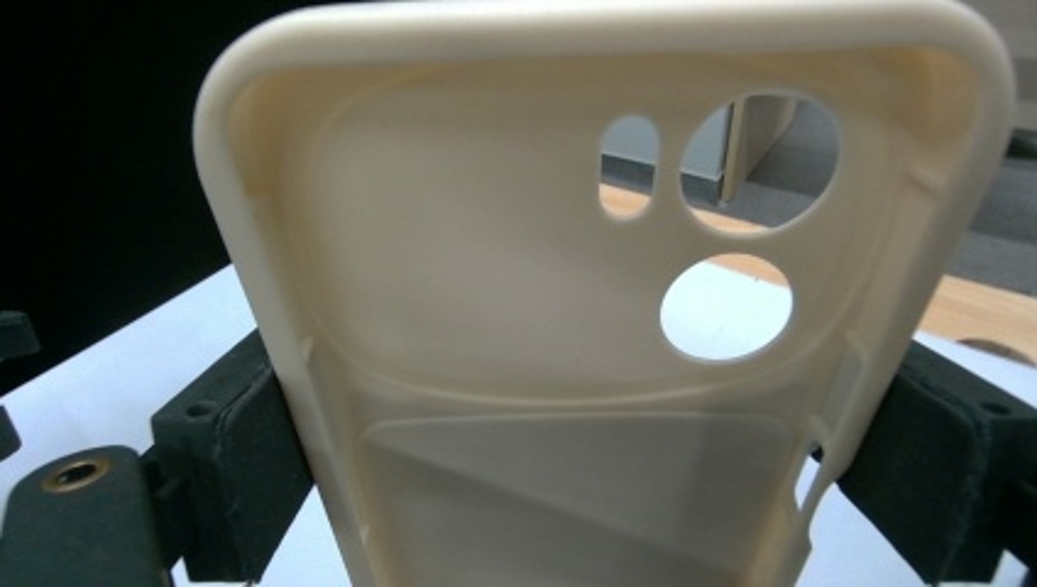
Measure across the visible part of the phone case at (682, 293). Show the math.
Actual size ≈ 8.2 cm
Edges: (248, 293), (930, 293)
Size in pixels = 930 − 248 = 682 px
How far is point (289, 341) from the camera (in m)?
0.068
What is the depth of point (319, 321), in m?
0.072
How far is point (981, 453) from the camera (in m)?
0.062
